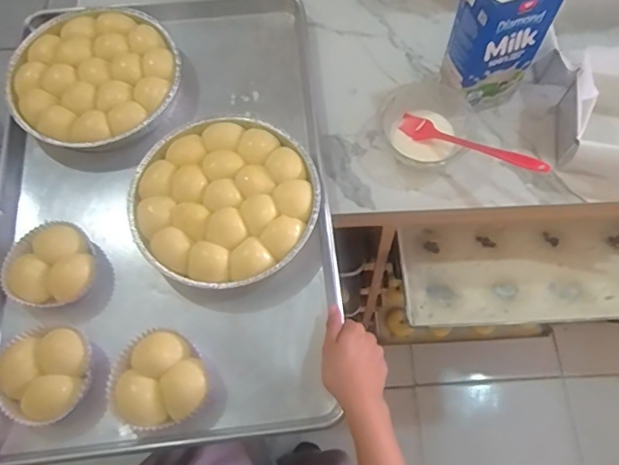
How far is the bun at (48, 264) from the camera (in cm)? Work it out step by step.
Edges: (2, 265), (95, 265)
True span parallel to the image plane ≈ 10.7 cm
Span in the image = 95 − 2 = 93 px
Focal length ≈ 500 px
Distance from the camera = focal length × true span ÷ span in the image = 500 × 10.7 ÷ 93 = 57.5 cm
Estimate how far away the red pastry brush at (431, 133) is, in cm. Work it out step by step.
Edges: (399, 123), (550, 170)
True span parallel to the image plane ≈ 19.5 cm
Span in the image = √((550 − 399)² + (170 − 123)²) = 158 px
Distance from the camera = focal length × true span ÷ span in the image = 500 × 19.5 ÷ 158 = 61.7 cm
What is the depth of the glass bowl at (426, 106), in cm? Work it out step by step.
Edges: (428, 76), (429, 167)
True span parallel to the image plane ≈ 11.8 cm
Span in the image = √((429 − 428)² + (167 − 76)²) = 91 px
Distance from the camera = focal length × true span ÷ span in the image = 500 × 11.8 ÷ 91 = 64.8 cm
